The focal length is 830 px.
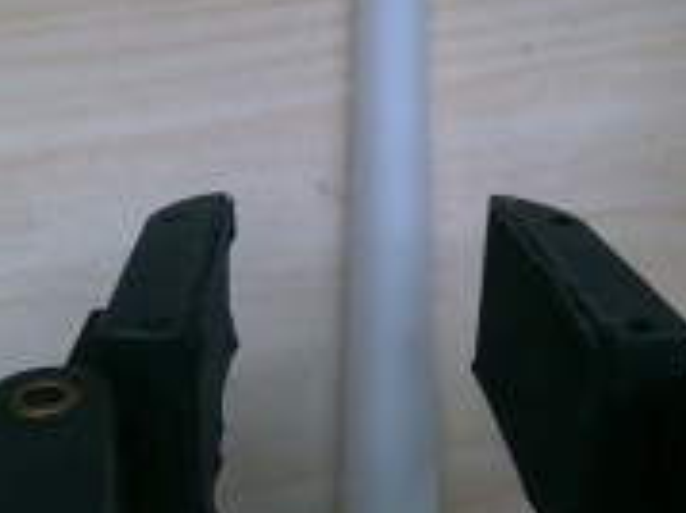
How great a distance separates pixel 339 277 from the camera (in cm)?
12.7

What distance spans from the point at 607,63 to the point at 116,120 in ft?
0.285

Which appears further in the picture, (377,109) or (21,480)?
(377,109)

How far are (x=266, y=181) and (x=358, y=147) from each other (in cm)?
1.6

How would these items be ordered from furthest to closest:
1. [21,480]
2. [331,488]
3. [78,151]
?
1. [78,151]
2. [331,488]
3. [21,480]

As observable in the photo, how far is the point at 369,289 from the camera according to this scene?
114 mm

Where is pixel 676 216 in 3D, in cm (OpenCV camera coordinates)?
(5.4, -0.7, 13.9)

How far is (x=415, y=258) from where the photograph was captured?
0.361ft

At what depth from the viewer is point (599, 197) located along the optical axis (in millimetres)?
139

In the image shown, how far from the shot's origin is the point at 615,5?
156 millimetres

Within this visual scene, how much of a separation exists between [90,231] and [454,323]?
0.190ft

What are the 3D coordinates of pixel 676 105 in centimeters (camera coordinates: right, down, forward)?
(5.8, -2.7, 14.8)

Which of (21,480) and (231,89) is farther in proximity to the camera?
(231,89)

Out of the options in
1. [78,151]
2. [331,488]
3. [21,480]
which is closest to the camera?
[21,480]

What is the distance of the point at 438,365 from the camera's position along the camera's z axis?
0.352ft

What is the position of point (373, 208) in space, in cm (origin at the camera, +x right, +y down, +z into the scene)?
(0.4, -0.7, 12.2)

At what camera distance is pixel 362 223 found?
12.4cm

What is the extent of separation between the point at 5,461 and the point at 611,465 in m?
0.052

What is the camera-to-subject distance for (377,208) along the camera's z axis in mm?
122

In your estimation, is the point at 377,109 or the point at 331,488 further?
the point at 377,109

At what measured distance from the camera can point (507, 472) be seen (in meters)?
0.117

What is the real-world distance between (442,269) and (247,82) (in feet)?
0.163

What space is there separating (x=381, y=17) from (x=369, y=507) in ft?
0.272
